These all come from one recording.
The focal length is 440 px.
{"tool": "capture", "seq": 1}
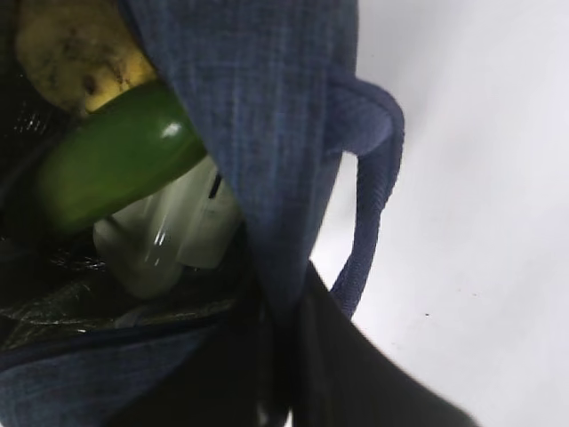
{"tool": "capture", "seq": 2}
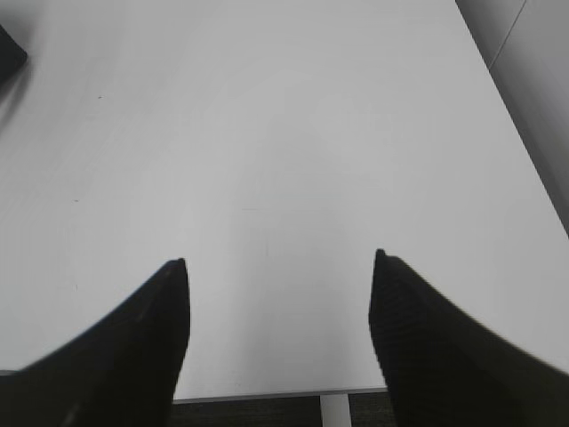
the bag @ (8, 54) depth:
46 cm
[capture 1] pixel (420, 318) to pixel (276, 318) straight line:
24 cm
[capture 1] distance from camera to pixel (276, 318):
9 cm
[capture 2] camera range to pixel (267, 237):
37 cm
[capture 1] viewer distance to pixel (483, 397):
31 cm
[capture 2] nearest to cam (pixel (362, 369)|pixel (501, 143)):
pixel (362, 369)
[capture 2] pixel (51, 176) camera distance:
40 cm
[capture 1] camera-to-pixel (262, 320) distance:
9 cm
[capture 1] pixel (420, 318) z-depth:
30 cm
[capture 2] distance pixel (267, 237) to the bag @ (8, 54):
34 cm
